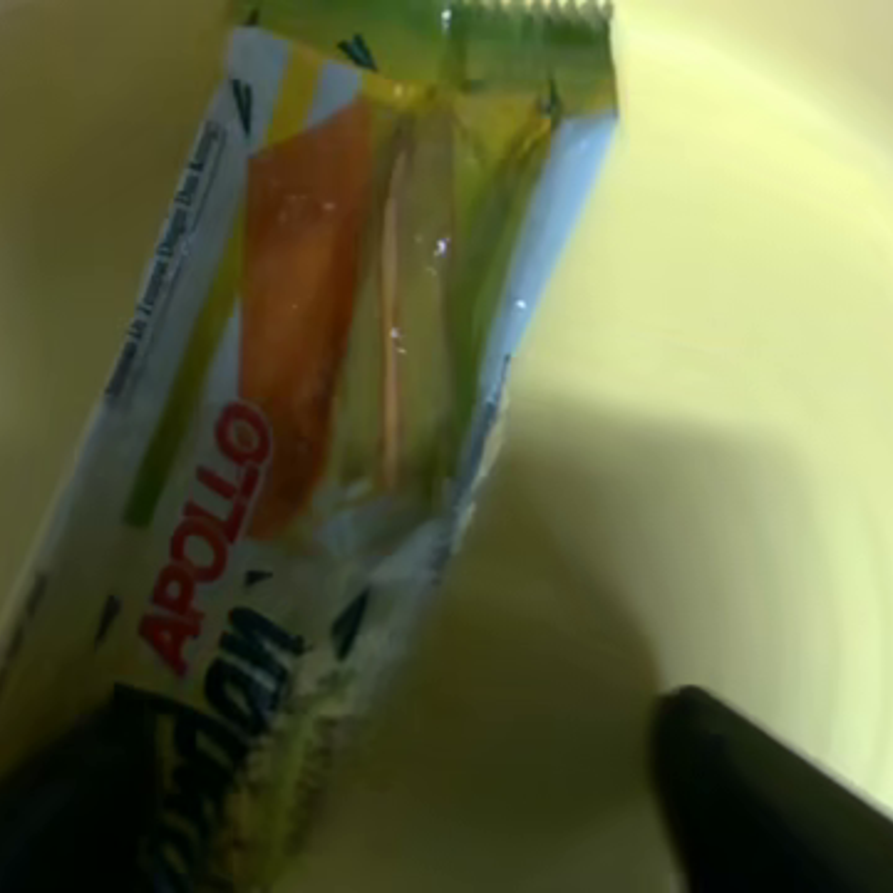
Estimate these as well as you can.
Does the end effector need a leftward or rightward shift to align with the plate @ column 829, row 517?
Right.
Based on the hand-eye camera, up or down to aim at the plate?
Up.
